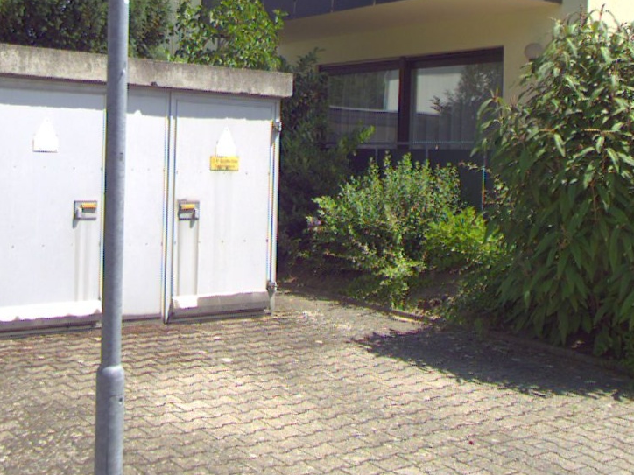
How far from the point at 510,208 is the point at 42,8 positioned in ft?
14.2

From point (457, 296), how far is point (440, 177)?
1.72 meters

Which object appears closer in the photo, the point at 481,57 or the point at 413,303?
the point at 413,303

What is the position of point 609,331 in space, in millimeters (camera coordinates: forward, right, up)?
(6947, 2089, -642)

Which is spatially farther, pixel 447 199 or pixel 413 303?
pixel 447 199

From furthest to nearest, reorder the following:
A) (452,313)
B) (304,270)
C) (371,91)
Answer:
1. (371,91)
2. (304,270)
3. (452,313)

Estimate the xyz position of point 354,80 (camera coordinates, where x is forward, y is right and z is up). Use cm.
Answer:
(1375, 56, 237)

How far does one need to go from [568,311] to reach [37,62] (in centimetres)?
438

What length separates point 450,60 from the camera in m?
12.5

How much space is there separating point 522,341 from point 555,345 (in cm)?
25

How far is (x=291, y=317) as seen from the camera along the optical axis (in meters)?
7.28

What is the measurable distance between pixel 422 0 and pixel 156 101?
5.48m

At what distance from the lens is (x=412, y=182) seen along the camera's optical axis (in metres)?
9.06

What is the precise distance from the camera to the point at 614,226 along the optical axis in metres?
6.42

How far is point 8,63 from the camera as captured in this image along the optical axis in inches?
228

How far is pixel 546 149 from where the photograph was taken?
664cm

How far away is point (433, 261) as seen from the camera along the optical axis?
8658 millimetres

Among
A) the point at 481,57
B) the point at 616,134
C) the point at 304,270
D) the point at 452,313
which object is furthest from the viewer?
the point at 481,57

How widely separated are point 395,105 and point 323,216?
13.0 ft

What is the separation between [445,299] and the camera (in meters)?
8.18

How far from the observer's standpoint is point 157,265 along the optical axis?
22.8 ft

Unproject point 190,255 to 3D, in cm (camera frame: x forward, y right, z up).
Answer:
(716, -105, -15)
